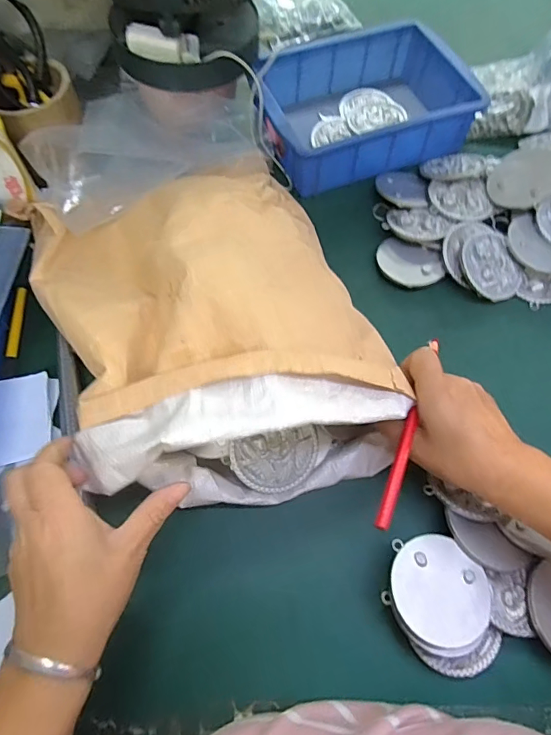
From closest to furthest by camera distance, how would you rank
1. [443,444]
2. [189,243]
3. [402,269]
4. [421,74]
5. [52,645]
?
1. [52,645]
2. [443,444]
3. [189,243]
4. [402,269]
5. [421,74]

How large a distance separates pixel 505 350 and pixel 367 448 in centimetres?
19.2

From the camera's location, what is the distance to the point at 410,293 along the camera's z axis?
0.479 meters

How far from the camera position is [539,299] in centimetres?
48.0

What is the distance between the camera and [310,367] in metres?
0.307

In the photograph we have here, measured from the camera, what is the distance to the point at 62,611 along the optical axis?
0.250m

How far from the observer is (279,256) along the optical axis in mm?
378

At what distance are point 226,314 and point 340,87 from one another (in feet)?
1.505

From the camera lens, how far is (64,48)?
0.547 m

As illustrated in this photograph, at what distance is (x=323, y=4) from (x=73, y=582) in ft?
2.642

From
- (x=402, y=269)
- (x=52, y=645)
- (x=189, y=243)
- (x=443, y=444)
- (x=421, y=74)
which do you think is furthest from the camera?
(x=421, y=74)

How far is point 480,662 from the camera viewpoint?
33.6 centimetres

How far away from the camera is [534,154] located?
50.4 cm

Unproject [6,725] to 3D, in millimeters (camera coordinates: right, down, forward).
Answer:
(-138, 183, 233)

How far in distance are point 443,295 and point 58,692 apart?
45.4cm

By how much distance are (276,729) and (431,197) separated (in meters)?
0.506

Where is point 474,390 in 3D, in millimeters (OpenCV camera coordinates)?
(149, 17, 341)

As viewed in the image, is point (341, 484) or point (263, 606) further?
point (341, 484)

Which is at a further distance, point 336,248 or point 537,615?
point 336,248

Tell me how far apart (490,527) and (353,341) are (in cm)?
18.4

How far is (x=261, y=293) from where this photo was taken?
33.8 centimetres

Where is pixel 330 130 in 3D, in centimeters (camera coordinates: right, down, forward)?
(6.9, -29.7, 57.0)

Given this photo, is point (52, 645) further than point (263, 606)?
No
